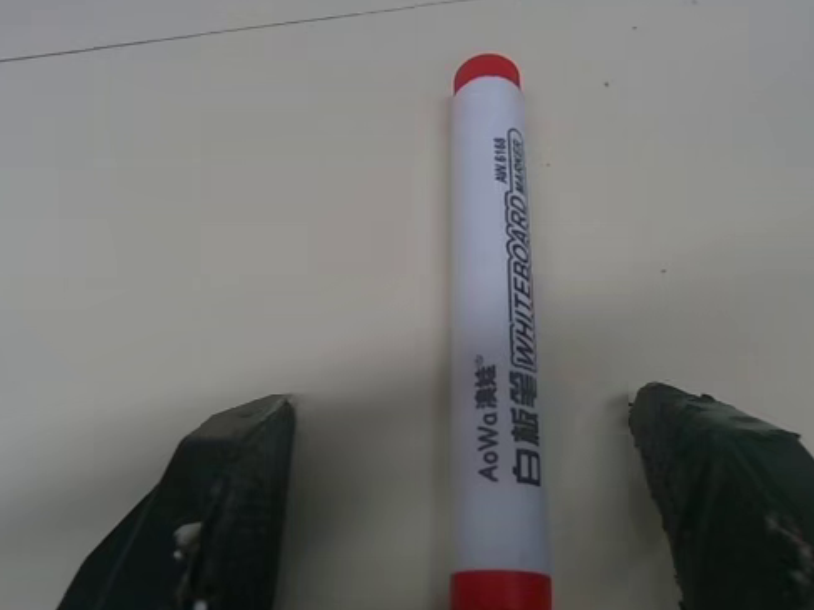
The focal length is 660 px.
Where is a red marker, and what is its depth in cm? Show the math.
Location: (498, 323)
Opposite edges: (452, 404), (537, 404)
Size in pixels = 537 - 452 = 85 px
Physical size ≈ 1.3 cm
Depth = focal length × physical size / size in pixels = 660 × 1.3 / 85 = 10.1 cm
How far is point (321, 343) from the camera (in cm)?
11.4
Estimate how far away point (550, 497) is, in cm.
10.3
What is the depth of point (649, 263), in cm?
12.4
